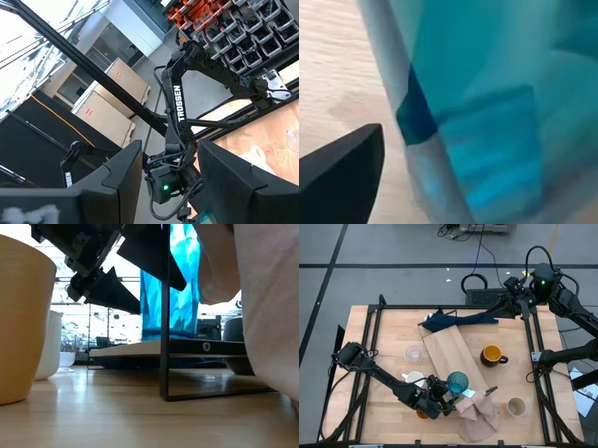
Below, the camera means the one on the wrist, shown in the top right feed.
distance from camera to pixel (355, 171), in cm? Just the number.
9.2
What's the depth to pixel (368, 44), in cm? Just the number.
19.0
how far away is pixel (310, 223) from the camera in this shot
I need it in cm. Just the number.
7.6
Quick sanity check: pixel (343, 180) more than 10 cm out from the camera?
no
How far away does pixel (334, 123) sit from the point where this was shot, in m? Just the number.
0.167
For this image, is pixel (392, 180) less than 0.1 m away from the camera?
no
